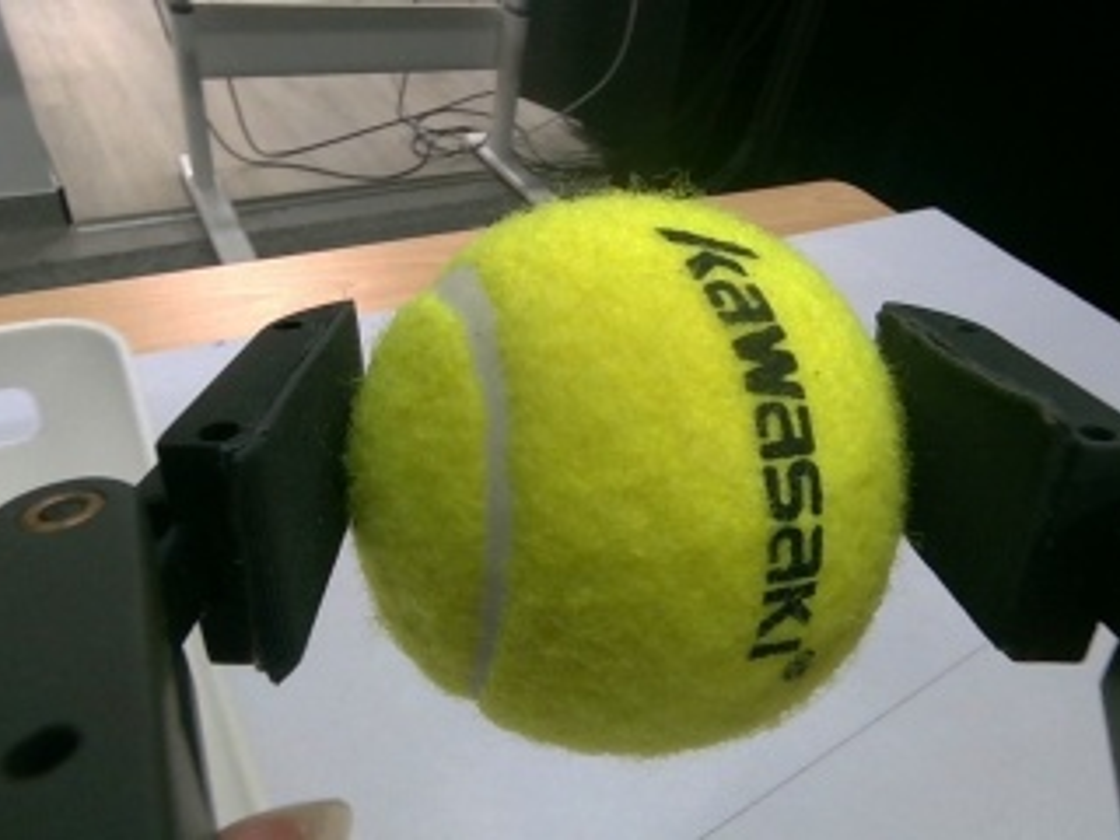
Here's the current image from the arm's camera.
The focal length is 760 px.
**With the gripper opened to 14 centimeters, will the tennis ball at (624,463) fit between the fingers? True or false?**
True

